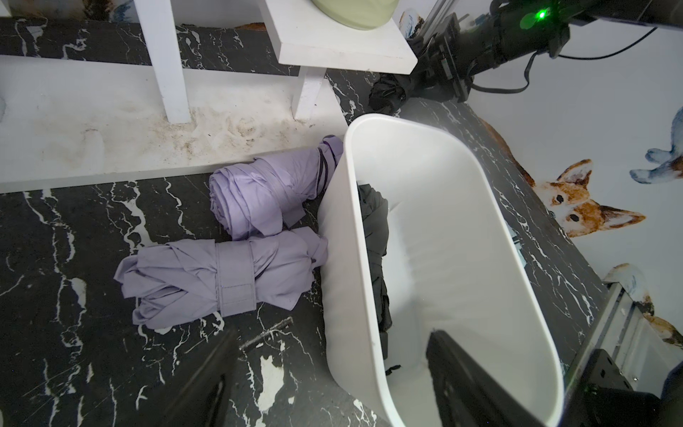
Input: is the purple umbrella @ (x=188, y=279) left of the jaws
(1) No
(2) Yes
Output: (2) Yes
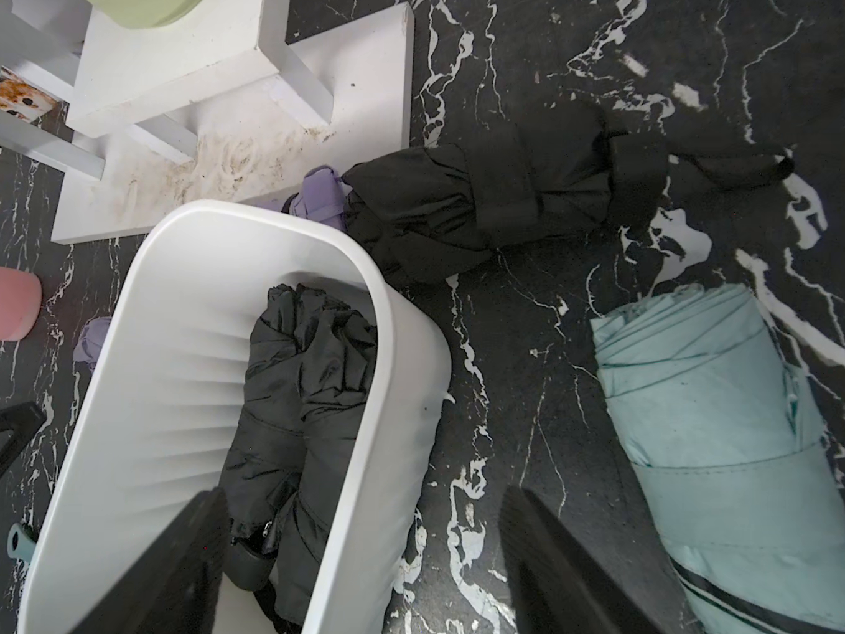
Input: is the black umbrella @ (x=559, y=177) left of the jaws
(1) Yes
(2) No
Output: (2) No
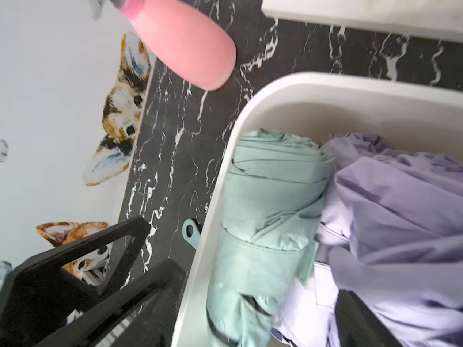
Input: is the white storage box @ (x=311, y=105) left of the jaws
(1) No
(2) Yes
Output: (1) No
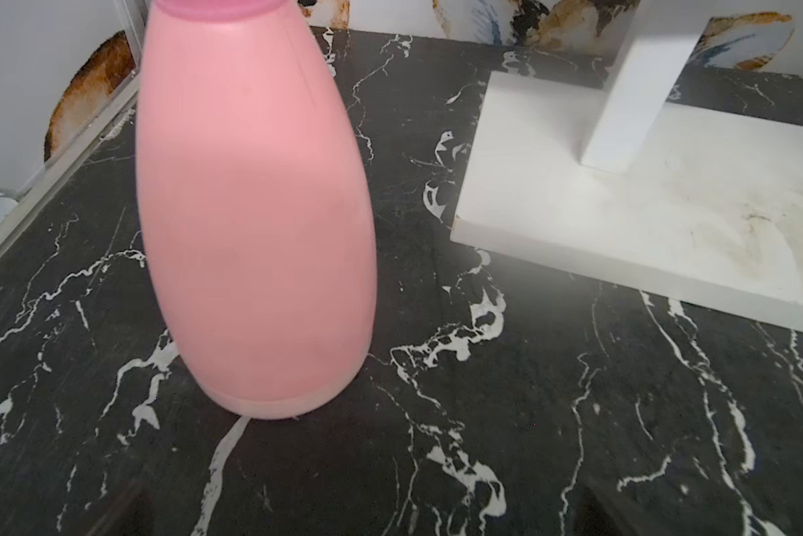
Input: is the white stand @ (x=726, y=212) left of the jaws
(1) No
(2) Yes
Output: (1) No
